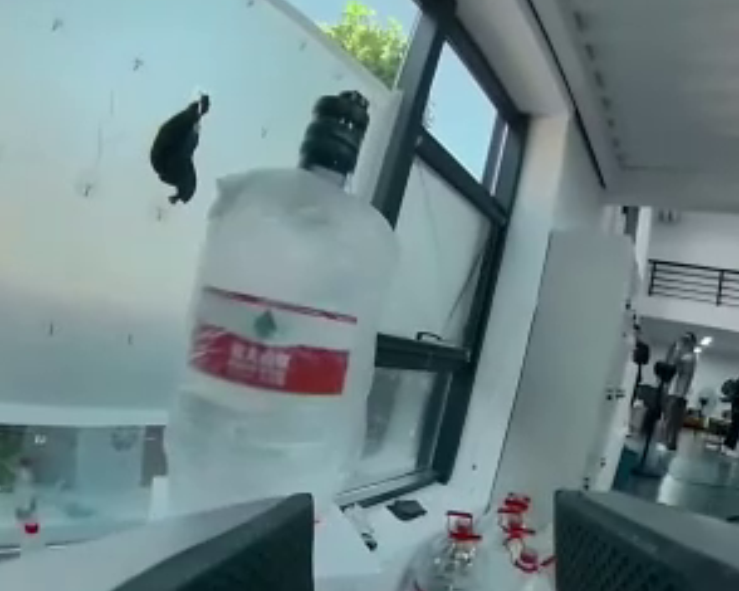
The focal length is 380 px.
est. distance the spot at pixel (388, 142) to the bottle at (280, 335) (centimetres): 115
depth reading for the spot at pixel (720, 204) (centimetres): 209
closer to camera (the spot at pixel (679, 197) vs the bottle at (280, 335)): bottle at (280, 335)
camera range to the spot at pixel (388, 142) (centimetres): 137
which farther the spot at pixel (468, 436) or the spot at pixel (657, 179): spot at pixel (657, 179)
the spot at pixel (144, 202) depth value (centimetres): 85
